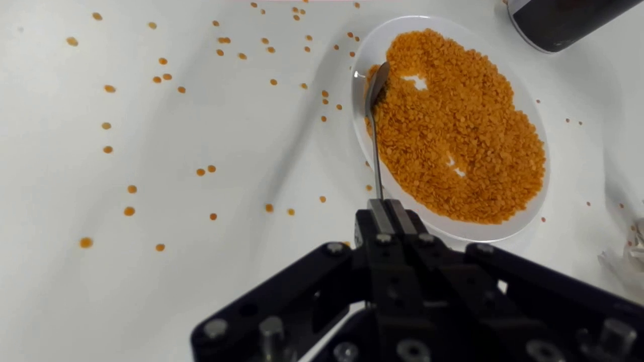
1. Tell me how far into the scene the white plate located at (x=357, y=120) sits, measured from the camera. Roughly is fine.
about 0.23 meters
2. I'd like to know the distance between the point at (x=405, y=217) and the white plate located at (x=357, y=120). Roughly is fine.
about 0.10 meters
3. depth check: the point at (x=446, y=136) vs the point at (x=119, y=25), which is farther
the point at (x=446, y=136)
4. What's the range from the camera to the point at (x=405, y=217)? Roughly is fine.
about 0.15 meters
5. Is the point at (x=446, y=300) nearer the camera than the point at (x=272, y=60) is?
yep
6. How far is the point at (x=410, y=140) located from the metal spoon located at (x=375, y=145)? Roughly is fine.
about 0.03 meters
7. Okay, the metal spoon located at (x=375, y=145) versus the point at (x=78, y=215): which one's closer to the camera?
the point at (x=78, y=215)
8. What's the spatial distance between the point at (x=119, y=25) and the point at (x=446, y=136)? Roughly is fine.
about 0.23 meters
